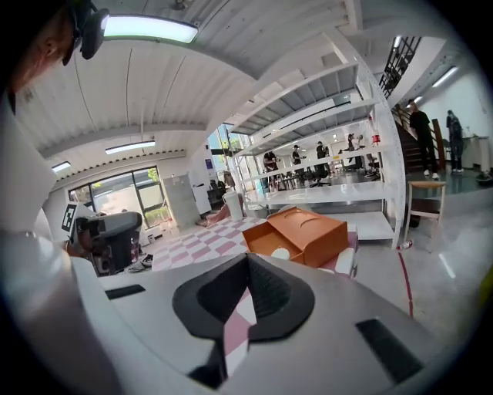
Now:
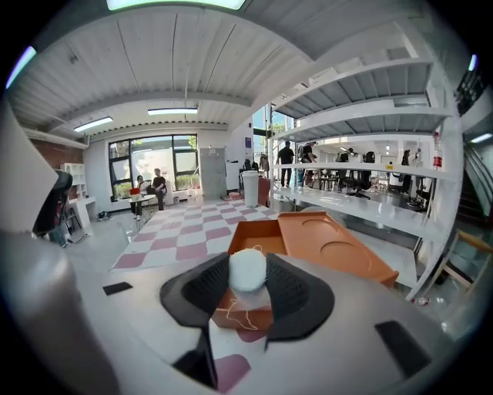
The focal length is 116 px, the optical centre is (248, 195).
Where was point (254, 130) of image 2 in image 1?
[212, 151]
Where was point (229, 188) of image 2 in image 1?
[202, 212]
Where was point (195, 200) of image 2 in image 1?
[171, 234]
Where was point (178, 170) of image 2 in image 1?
[145, 206]
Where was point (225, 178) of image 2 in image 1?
[195, 203]
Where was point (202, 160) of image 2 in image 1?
[168, 190]
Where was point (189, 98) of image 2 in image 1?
[145, 131]
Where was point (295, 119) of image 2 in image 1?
[248, 136]
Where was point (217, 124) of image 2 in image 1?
[175, 152]
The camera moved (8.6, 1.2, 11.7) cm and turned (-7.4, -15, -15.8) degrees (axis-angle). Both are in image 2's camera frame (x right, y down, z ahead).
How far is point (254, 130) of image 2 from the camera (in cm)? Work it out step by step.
Same point in image 1: (212, 151)
Lens distortion: too large to triangulate
Estimated depth ≈ 517.2 cm
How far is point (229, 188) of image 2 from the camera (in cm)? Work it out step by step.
Same point in image 1: (202, 212)
Lens distortion: small
Corrected for the turn = (202, 212) rotated by (7.4, 15, 15.8) degrees = (234, 188)
Shift in x = 234 - 229 = 5 px, too small to triangulate
Estimated depth ≈ 451.7 cm
